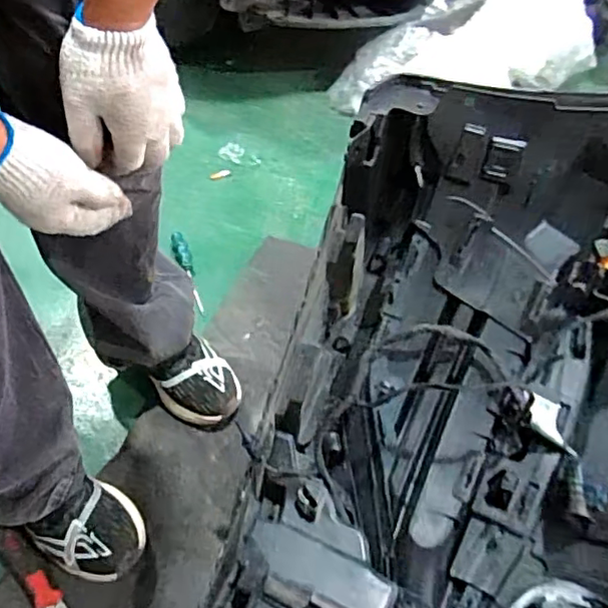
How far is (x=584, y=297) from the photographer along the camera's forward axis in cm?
71.2

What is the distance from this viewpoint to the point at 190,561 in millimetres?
721

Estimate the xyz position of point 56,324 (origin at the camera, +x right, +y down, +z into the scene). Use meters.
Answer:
(-0.413, 0.034, 0.935)

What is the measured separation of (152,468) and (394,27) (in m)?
1.05

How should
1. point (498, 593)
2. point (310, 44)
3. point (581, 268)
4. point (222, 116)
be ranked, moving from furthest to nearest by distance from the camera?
point (310, 44)
point (222, 116)
point (581, 268)
point (498, 593)

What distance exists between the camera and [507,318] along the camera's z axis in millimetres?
706

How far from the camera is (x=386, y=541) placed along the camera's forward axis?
65.0 centimetres

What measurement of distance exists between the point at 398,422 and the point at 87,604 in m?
0.42

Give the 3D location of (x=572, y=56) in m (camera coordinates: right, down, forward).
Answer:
(0.552, -0.529, 1.383)

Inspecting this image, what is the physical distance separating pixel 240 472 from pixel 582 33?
1190mm

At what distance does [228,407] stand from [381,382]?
0.23 m

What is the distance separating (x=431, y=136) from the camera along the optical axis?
0.71 meters

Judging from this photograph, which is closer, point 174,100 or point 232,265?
point 174,100

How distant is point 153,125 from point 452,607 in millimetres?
542

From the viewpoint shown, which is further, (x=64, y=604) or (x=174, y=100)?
(x=64, y=604)

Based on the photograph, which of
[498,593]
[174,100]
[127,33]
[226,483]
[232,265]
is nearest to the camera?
[127,33]

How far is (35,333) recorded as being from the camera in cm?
67.9

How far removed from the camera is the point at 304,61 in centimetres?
144.4

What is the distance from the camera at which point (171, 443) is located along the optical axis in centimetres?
82.4

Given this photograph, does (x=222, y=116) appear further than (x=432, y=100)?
Yes

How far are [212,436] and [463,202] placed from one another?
0.45 meters

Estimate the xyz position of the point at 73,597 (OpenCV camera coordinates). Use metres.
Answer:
(-0.274, 0.348, 0.678)

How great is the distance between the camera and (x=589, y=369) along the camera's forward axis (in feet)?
2.35
